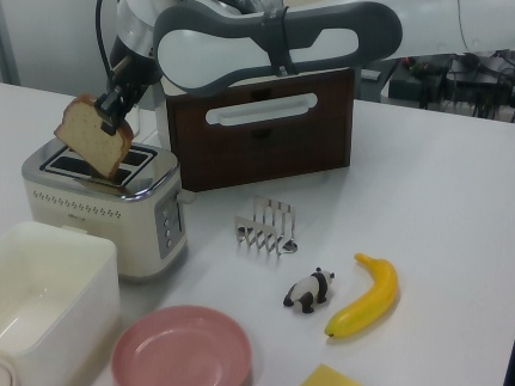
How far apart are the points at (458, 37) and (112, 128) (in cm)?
51.2
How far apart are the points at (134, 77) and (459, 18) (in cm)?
41.4
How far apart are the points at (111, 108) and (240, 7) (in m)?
0.253
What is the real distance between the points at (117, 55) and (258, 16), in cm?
25.9
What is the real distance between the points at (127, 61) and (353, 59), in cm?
32.4
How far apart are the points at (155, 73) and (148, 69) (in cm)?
1.4
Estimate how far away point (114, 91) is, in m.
0.950
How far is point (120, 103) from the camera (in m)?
0.993
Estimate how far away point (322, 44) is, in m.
0.690
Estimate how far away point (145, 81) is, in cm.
93.5
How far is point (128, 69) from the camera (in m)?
0.922
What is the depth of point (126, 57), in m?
0.913
